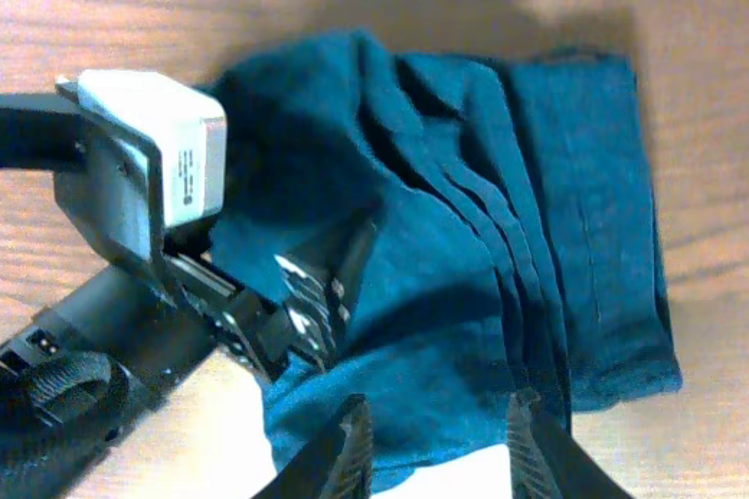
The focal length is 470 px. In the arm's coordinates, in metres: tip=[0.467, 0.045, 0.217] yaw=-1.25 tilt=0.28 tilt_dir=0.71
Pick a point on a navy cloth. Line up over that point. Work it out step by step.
Navy cloth: pixel (513, 303)
Spot straight below the gripper: (471, 260)
Error right in the image ≈ 0.025 m
Error up in the image ≈ -0.025 m
Image right, in the arm's axes = (cos(yaw), sin(yaw)) = (cos(-1.25), sin(-1.25)) = (0.315, -0.949)
Image up, in the arm's axes = (-sin(yaw), cos(yaw)) = (0.949, 0.315)
Move = error right * image right + error up * image up = 0.025 * (0.315, -0.949) + (-0.025) * (0.949, 0.315) = (-0.016, -0.032) m
Goal = tip + move = (0.467, 0.045) + (-0.016, -0.032) = (0.451, 0.013) m
Length of the move = sqrt((-0.016)^2 + (-0.032)^2) = 0.036 m
Lined up before the move (within 0.02 m)? 0.036 >= 0.02, so no
